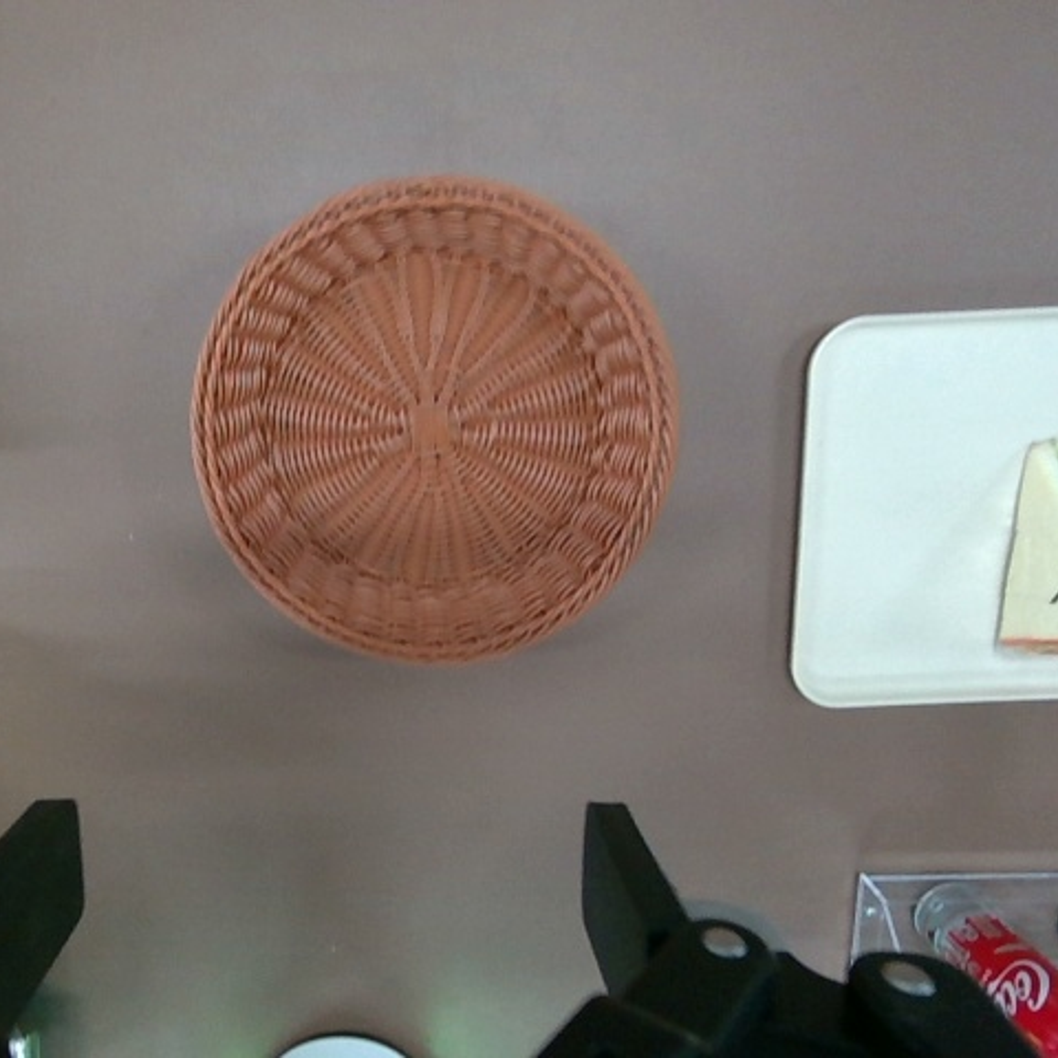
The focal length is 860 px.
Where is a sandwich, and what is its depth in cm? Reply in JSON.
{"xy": [1050, 554], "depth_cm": 57.1}
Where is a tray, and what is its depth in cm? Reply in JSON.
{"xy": [902, 508], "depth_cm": 57.1}
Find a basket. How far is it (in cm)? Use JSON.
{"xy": [433, 422], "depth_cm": 55.5}
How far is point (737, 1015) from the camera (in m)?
0.09
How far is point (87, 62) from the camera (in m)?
0.53
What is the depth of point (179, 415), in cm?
57.5
